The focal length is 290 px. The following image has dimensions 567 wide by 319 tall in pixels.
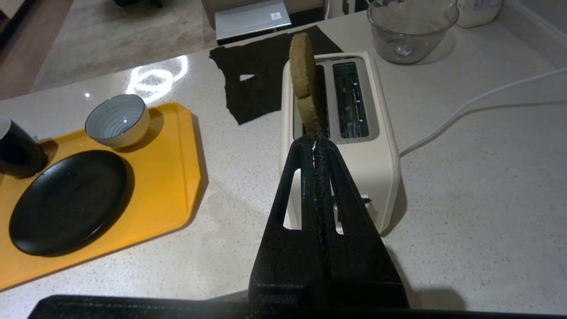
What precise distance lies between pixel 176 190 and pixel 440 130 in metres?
0.480

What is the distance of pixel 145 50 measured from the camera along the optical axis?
2392 millimetres

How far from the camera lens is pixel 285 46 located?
69.9cm

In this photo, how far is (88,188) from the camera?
0.515m

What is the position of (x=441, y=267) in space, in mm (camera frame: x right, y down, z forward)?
(209, 141, 376)

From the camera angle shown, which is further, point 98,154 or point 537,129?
point 98,154

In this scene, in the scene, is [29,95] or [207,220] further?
[29,95]

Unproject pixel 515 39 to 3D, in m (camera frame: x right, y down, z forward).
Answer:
(0.500, -0.265, 0.608)

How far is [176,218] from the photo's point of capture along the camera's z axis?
467 mm

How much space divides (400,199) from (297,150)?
371 millimetres

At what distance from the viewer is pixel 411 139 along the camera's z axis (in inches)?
19.66

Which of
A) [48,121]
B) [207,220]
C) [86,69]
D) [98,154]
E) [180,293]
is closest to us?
[180,293]

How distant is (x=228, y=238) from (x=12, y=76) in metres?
3.087

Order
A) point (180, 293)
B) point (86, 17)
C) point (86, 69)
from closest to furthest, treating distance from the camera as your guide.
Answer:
point (180, 293), point (86, 69), point (86, 17)

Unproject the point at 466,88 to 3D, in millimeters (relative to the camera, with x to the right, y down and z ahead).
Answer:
(353, -142, 547)

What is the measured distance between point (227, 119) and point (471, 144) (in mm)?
451

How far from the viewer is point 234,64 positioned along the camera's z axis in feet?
2.254

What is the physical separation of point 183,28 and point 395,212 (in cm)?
267.9

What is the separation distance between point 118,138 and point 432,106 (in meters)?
0.587

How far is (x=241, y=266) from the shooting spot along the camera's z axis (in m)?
0.411

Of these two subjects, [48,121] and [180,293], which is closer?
[180,293]

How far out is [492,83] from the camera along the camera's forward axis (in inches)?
21.52

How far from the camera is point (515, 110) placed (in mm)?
504
